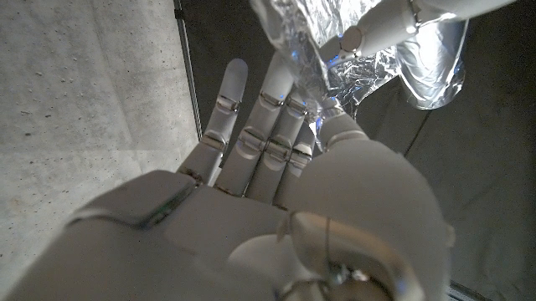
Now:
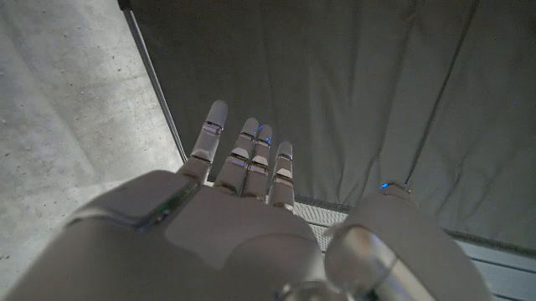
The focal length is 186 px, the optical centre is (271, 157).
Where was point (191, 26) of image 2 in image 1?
[228, 46]
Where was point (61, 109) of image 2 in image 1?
[118, 89]
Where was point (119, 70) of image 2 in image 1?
[163, 62]
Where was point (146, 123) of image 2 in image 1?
[175, 106]
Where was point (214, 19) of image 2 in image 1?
[247, 47]
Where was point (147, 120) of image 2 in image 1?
[177, 104]
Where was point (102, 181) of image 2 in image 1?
[135, 148]
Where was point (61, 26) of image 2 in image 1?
[130, 26]
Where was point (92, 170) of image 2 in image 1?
[130, 139]
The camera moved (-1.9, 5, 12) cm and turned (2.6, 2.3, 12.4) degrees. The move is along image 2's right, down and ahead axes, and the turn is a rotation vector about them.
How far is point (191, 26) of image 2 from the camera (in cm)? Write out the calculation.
Match in image 1: (228, 46)
Lens distortion: small, but non-square pixels can throw off triangulation
Depth by eye ≈ 46.5 cm
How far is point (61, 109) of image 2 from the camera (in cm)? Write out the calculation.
Match in image 1: (118, 89)
Lens distortion: small, but non-square pixels can throw off triangulation
Depth by eye ≈ 47.4 cm
